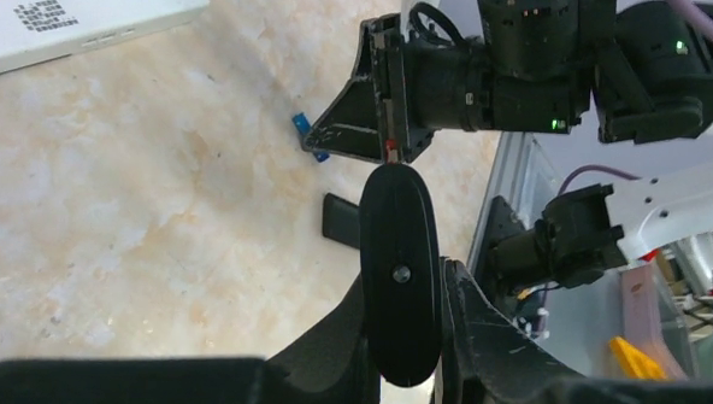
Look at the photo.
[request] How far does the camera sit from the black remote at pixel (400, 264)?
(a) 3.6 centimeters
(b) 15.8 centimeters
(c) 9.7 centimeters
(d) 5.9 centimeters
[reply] c
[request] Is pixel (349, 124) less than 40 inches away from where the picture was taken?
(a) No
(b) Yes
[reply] b
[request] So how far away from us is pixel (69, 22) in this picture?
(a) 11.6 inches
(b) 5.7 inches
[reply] a
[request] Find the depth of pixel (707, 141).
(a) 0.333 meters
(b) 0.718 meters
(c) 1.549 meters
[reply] b
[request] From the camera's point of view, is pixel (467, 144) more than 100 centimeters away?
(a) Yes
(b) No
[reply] b
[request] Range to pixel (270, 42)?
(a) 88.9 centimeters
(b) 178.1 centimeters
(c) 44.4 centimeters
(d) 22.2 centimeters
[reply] c
